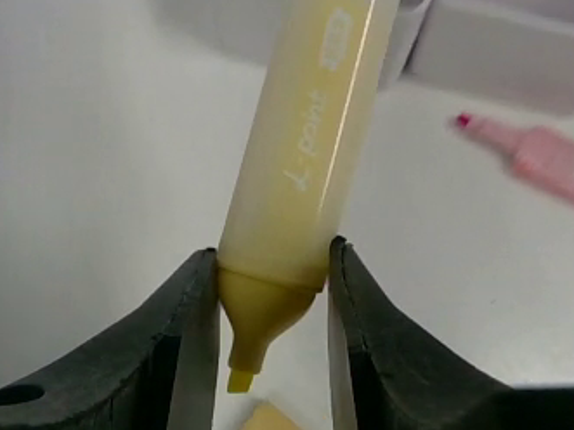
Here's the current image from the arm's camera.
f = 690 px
Pixel (44,2) sits deeper in the scene than pixel (252,351), by 8.0 in.
Pixel (474,306) appears at a camera distance of 11.9 in.
The distance of pixel (474,306) from pixel (257,162) is about 7.6 in.
The vector from pixel (252,351) to pixel (547,44) has a length of 8.1 in.
Along the camera's viewing axis, pixel (460,70) is 12.4 in out.
Judging by eye, pixel (255,11) is 11.3 in from the camera.
